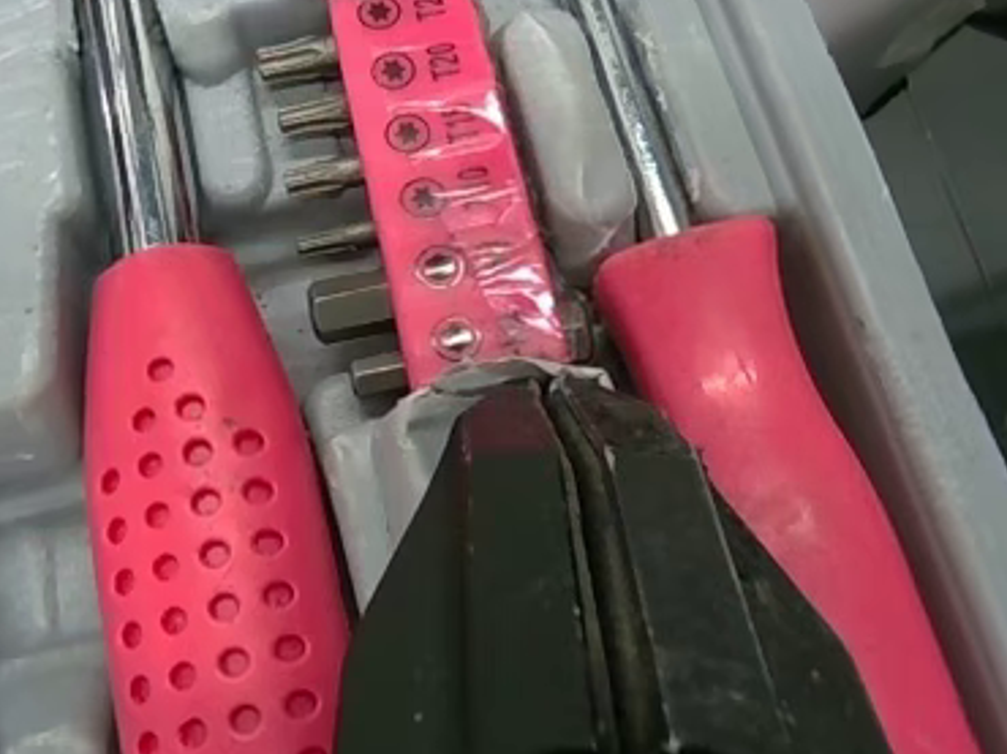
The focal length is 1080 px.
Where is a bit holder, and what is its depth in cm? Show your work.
Location: (431, 175)
Edge pixels: (368, 195), (520, 161)
Size in the image = √((520 − 368)² + (195 − 161)²) = 156 px
Physical size ≈ 1.6 cm
Depth = focal length × physical size / size in the image = 1080 × 1.6 / 156 = 11.1 cm
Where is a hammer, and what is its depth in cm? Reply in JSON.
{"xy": [123, 121], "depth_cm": 11.4}
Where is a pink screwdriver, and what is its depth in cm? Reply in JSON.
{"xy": [779, 417], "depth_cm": 9.7}
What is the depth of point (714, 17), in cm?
11.6
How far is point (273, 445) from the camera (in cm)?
9.8
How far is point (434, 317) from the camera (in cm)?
10.4
